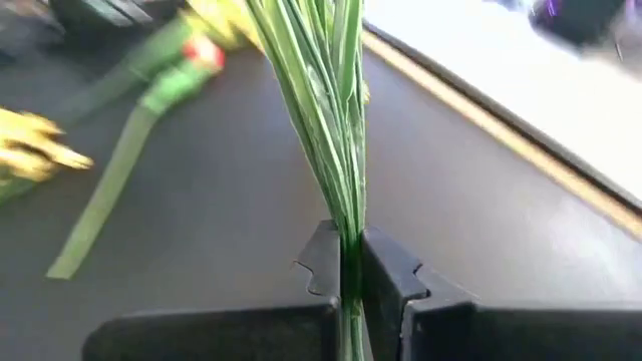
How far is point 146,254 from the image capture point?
0.280m

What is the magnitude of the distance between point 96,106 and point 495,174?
1.598ft

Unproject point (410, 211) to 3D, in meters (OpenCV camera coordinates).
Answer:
(0.085, 0.031, 0.332)

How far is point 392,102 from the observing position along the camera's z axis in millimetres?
446

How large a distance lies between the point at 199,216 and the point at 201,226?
11 mm

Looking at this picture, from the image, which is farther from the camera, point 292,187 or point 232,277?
point 292,187

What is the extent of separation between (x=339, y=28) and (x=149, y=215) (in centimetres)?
27.4

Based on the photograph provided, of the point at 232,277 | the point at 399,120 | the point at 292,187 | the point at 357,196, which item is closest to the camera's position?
the point at 357,196

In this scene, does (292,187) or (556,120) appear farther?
(556,120)

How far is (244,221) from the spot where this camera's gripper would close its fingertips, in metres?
0.219

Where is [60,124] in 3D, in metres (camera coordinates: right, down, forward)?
(-0.310, -0.064, 0.373)

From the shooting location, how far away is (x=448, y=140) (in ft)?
1.334

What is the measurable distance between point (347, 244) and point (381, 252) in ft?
0.046

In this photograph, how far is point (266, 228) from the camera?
305mm

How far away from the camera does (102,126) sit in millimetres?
376

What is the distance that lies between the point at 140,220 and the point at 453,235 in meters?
0.299

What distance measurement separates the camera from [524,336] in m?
0.036

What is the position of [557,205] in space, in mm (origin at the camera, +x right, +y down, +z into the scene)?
(252, 27, 355)

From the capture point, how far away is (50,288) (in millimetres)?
256

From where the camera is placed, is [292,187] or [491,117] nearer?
[292,187]

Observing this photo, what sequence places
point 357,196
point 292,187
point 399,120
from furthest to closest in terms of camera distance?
point 399,120 → point 292,187 → point 357,196

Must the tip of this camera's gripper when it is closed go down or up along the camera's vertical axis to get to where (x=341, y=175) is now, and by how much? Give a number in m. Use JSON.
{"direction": "up", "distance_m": 0.020}

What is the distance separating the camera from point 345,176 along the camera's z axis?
0.341ft

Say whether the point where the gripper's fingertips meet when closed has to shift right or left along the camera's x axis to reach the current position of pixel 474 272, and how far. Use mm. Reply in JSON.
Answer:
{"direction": "right", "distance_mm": 123}

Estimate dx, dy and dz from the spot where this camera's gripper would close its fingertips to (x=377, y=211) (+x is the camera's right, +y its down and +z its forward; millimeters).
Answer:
(40, 13, 219)

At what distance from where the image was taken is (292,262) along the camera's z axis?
28.6 cm

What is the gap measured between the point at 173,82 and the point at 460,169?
379 mm
